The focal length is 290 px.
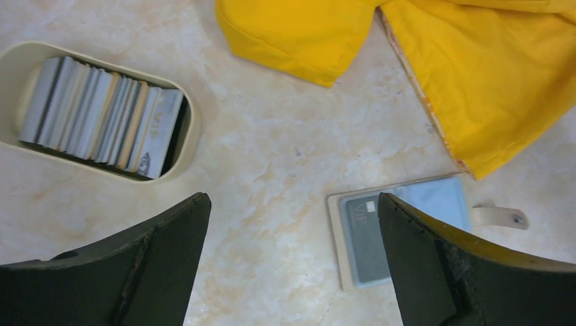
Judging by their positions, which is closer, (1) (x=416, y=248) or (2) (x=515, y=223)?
(1) (x=416, y=248)

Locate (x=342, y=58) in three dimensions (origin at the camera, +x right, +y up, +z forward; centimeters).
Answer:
(5.0, 10.5, 29.4)

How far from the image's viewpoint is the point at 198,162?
0.31 m

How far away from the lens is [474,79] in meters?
0.33

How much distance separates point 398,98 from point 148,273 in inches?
12.34

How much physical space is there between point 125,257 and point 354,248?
10.26 inches

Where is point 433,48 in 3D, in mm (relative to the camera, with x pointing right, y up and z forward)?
(158, 128, 326)

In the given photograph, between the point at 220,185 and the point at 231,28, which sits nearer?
the point at 231,28

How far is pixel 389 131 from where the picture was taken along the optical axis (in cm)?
32.9

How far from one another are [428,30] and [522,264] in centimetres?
32.7

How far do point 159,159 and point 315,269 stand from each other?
0.19 metres

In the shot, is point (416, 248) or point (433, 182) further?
point (433, 182)

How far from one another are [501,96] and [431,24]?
0.378 ft

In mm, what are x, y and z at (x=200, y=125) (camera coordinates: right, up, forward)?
(-95, 39, 300)

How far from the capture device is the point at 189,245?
0.12 m

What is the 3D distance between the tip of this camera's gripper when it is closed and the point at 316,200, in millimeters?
171

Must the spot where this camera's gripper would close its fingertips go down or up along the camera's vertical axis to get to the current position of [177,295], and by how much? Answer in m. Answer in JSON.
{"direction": "down", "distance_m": 0.030}

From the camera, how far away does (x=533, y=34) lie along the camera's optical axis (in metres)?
0.34

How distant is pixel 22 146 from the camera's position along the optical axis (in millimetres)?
268

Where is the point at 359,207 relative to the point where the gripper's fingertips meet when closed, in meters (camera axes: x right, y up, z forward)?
(0.070, -0.027, 0.159)

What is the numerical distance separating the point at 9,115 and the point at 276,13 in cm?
27.6

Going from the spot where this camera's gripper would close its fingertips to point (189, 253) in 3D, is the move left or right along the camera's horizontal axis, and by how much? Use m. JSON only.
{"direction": "left", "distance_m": 0.043}

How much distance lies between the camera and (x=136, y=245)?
8.2 centimetres

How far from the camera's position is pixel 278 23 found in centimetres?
27.5

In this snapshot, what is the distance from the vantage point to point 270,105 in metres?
0.32

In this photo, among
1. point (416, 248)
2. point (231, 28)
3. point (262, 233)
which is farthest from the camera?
point (262, 233)

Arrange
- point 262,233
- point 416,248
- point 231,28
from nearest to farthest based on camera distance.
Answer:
point 416,248
point 231,28
point 262,233
